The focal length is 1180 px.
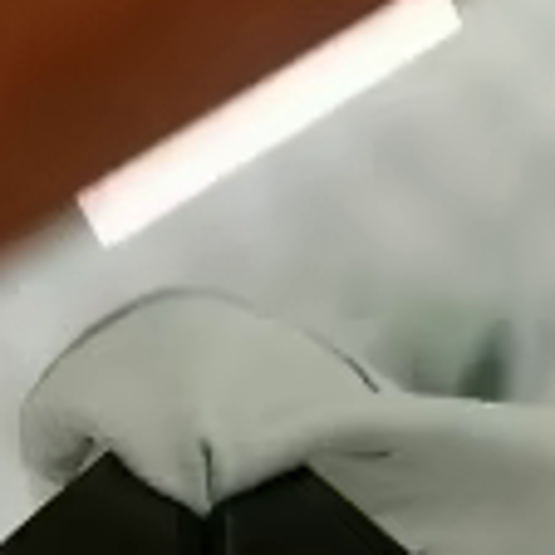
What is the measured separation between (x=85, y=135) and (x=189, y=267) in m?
0.116

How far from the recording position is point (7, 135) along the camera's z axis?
29.43 inches

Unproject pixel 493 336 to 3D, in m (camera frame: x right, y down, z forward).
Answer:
(0.132, 0.036, 0.731)

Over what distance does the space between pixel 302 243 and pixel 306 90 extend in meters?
0.124

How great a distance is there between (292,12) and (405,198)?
6.45 inches

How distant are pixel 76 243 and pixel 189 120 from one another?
0.407 feet

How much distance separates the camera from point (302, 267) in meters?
0.742

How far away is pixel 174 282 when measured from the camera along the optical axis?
2.381 feet

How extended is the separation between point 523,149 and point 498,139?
0.018 metres

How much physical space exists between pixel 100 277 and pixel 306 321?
0.129 m

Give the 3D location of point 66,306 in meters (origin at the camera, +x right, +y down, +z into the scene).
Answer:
(-0.127, 0.018, 0.708)

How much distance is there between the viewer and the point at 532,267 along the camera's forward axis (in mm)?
758

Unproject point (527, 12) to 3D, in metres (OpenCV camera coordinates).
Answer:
(0.183, -0.195, 0.873)

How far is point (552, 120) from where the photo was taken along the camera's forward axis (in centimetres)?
81.7

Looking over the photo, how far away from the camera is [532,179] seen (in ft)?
2.596

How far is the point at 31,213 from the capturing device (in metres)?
0.743

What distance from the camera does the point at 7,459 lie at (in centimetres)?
66.4

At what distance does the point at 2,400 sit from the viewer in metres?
0.678
